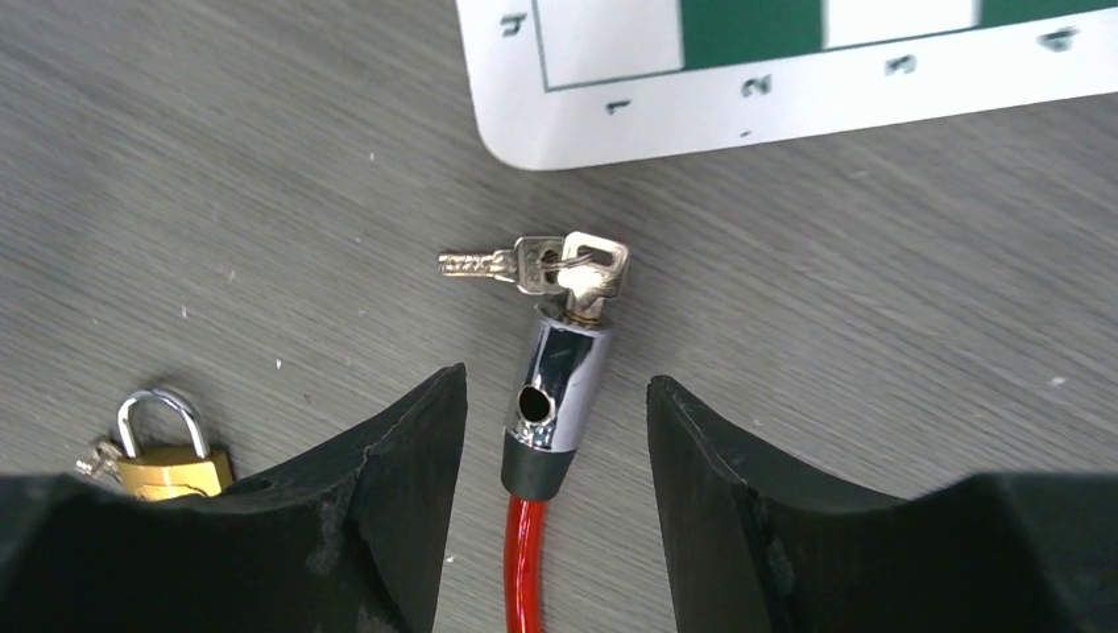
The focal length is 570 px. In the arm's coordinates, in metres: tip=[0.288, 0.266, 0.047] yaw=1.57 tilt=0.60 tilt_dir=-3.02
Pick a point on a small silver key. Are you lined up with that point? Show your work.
Small silver key: pixel (525, 264)
Spot straight below the gripper: (554, 367)
Gap right in the picture ~ -0.011 m
Gap up in the picture ~ 0.026 m
Picture right, in the arm's axes = (cos(yaw), sin(yaw)) = (cos(1.57), sin(1.57)) = (0.001, 1.000)
Picture up, in the arm's axes = (-sin(yaw), cos(yaw)) = (-1.000, 0.001)
Move = gap right * picture right + gap up * picture up = -0.011 * (0.001, 1.000) + 0.026 * (-1.000, 0.001) = (-0.026, -0.011) m
Goal = tip + move = (0.288, 0.266) + (-0.026, -0.011) = (0.262, 0.255) m
Distance to move = sqrt((-0.026)**2 + (-0.011)**2) = 0.028 m
Lined up (within 0.02 m)? 0.028 >= 0.02, so no
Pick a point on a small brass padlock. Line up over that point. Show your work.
Small brass padlock: pixel (169, 471)
Spot straight below the gripper: (554, 367)
Gap right in the picture ~ -0.135 m
Gap up in the picture ~ -0.048 m
Picture right, in the arm's axes = (cos(yaw), sin(yaw)) = (cos(1.57), sin(1.57)) = (0.001, 1.000)
Picture up, in the arm's axes = (-sin(yaw), cos(yaw)) = (-1.000, 0.001)
Move = gap right * picture right + gap up * picture up = -0.135 * (0.001, 1.000) + (-0.048) * (-1.000, 0.001) = (0.048, -0.135) m
Goal = tip + move = (0.288, 0.266) + (0.048, -0.135) = (0.336, 0.131) m
Distance to move = sqrt(0.048**2 + (-0.135)**2) = 0.143 m
Lined up already (within 0.02 m)? 0.143 >= 0.02, so no
